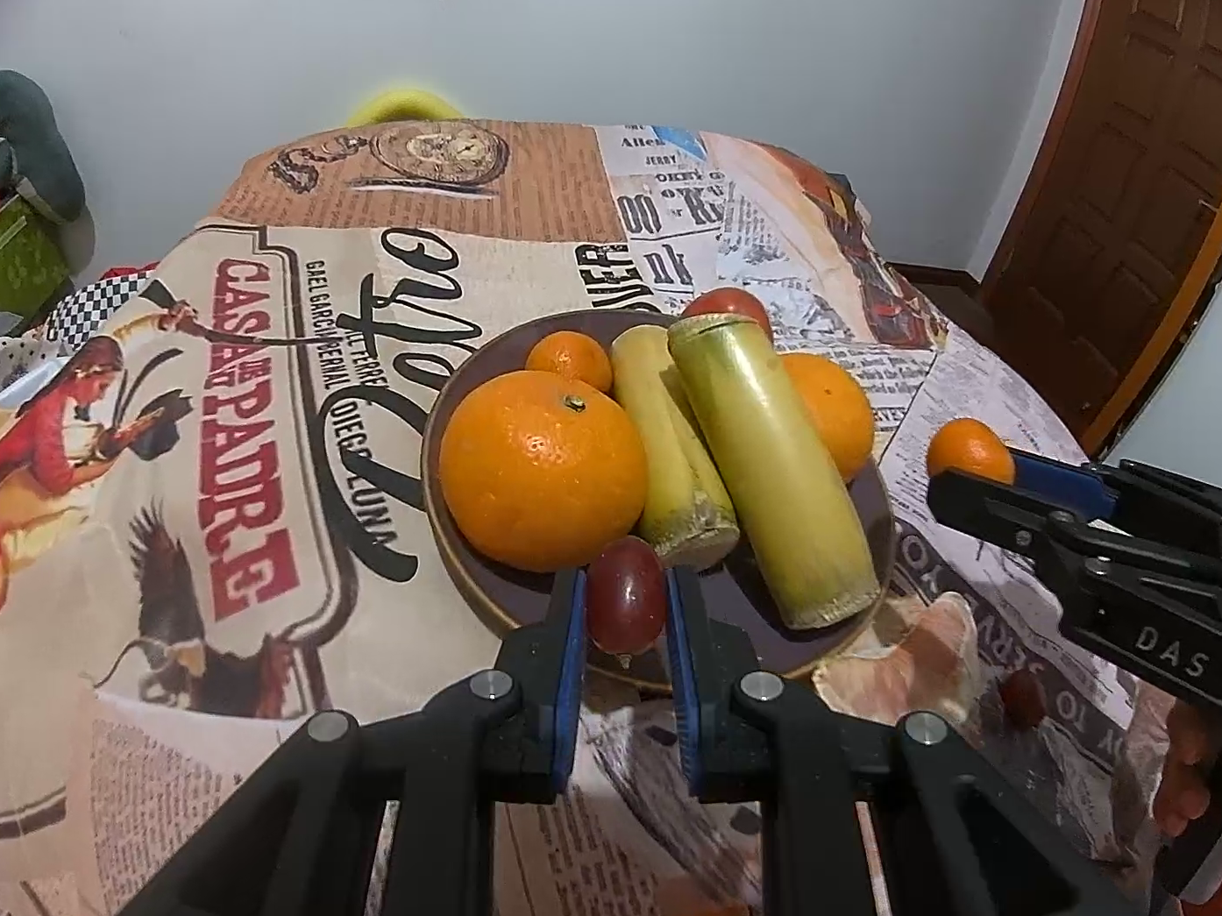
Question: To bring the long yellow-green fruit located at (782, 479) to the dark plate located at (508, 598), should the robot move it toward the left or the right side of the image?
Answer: Left.

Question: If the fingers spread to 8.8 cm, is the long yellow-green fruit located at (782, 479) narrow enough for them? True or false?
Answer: True.

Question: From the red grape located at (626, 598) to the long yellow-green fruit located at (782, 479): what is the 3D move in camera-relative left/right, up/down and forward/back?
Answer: Right 4.9 cm, up 2.3 cm, forward 5.1 cm.

